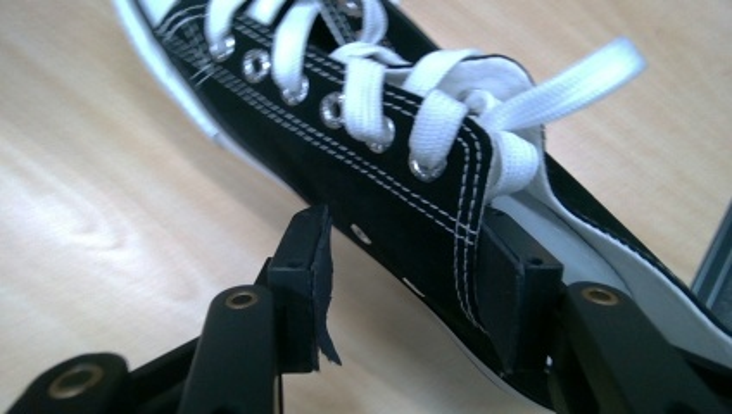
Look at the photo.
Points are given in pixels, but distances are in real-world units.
The distance separating the point at (527, 256) and the point at (359, 337) is roughly 10.2 centimeters.
The point at (485, 294) is at a depth of 8.5 centimeters.
The point at (171, 164) appears at a camera distance of 16.1 centimeters.
From the lens, the point at (648, 68) is about 19.0 centimeters away.
Along the camera's viewing axis, the point at (527, 256) is 7.2 centimeters out.
Of the point at (359, 337) and the point at (558, 356), the shallower in depth is the point at (558, 356).
The point at (161, 273) is at a depth of 15.4 centimeters.
